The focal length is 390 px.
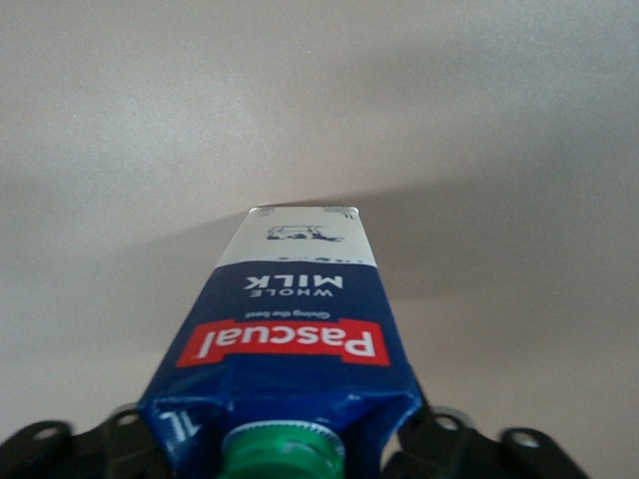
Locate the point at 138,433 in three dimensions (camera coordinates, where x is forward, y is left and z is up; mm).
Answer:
(101, 49, -50)

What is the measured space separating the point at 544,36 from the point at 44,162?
324mm

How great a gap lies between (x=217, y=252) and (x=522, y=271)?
0.220 metres

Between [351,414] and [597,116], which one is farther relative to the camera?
[597,116]

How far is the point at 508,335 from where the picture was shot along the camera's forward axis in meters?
0.296

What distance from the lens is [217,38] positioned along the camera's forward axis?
0.229 metres

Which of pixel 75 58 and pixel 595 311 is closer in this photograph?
pixel 75 58

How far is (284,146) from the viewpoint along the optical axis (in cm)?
25.0

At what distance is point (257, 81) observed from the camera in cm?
23.7

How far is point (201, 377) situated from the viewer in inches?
3.82

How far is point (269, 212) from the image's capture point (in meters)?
0.237

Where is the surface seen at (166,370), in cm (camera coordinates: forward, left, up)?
(10.1, 4.1, -3.3)

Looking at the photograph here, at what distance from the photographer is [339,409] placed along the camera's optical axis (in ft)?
0.309

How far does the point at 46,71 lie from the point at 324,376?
25.9 cm

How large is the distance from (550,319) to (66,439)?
307 millimetres

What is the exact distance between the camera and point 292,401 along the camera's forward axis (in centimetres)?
9.2

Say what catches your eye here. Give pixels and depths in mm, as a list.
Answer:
- milk [290,340]: 110 mm
- green cap [284,451]: 91 mm

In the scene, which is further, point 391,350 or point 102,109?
point 102,109
